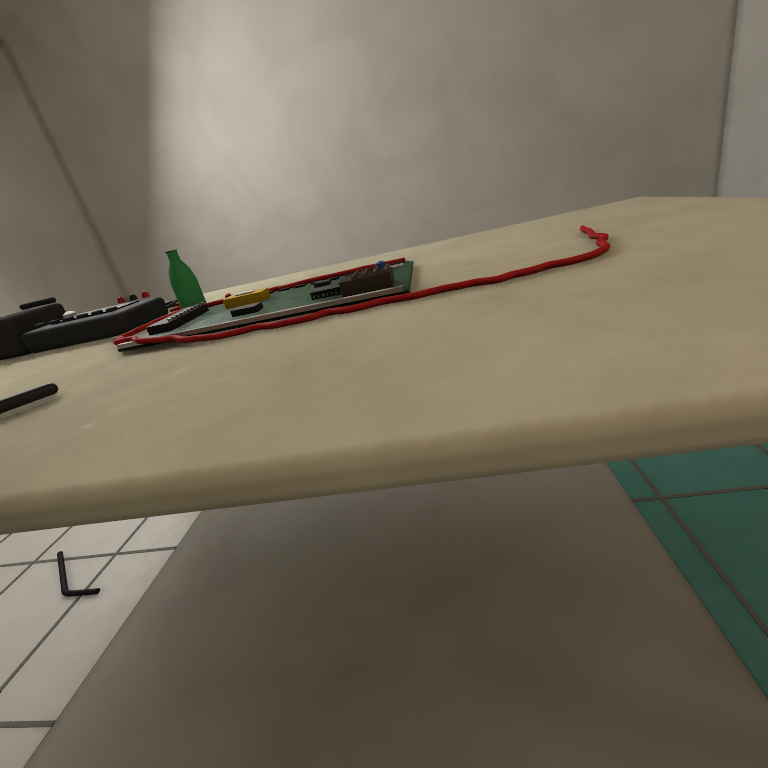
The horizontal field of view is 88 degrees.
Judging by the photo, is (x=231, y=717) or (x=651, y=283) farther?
(x=231, y=717)

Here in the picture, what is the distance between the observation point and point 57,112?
2.564 m

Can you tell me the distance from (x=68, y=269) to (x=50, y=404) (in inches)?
107.01

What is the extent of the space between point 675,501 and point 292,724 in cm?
107.6

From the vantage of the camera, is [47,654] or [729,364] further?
[47,654]

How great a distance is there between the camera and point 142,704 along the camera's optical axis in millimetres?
903

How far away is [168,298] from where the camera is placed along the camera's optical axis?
304.1 centimetres

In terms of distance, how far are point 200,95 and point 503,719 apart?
127.79 inches

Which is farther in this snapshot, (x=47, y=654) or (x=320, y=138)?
(x=320, y=138)

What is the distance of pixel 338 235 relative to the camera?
2740 mm

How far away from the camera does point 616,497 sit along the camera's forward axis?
1.139m

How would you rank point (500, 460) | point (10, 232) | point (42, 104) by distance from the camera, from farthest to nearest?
point (42, 104) → point (10, 232) → point (500, 460)

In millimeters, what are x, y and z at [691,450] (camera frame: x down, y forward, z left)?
(42, 254, -196)

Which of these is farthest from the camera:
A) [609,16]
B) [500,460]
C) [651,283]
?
[609,16]

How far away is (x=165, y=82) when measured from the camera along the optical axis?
2443mm

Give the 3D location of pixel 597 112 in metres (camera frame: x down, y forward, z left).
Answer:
(-1.584, 2.325, -1.245)

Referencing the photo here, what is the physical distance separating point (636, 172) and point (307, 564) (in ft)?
9.307

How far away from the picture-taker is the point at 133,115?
2534mm

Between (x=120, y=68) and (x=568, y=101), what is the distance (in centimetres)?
269.7

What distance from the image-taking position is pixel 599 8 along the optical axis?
2132mm

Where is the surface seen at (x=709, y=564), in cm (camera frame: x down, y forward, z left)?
(40.9, 90.4, -73.8)

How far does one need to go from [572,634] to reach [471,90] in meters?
2.697

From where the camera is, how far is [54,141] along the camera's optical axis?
2.638 metres
